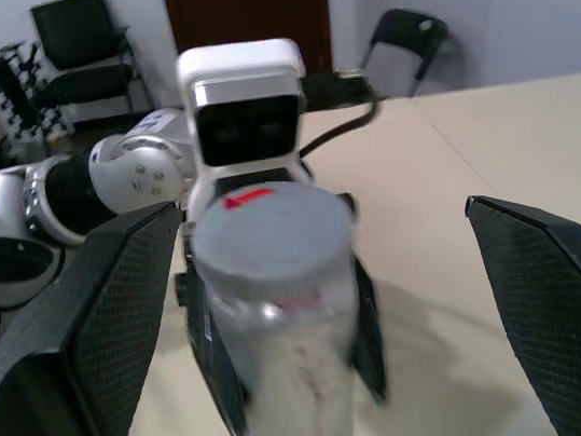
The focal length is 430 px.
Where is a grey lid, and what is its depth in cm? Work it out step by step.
Position in the image: (267, 247)
Opposite edges: (193, 248), (352, 232)
Span in pixels = √((352 - 193)² + (248 - 232)²) = 160 px
Physical span ≈ 4.1 cm
Distance = focal length · physical span / span in pixels = 430 · 4.1 / 160 = 11.0 cm
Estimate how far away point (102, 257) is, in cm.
6.9
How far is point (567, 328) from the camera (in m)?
0.07
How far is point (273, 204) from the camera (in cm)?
12.4
